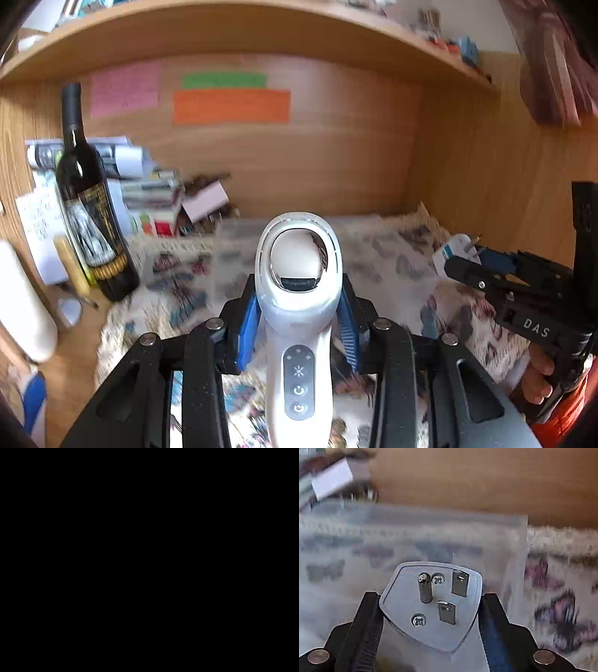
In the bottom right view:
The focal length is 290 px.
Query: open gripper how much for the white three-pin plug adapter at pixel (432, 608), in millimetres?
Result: It measures about 39mm.
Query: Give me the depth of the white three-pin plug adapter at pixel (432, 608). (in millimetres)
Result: I'd say 111mm.
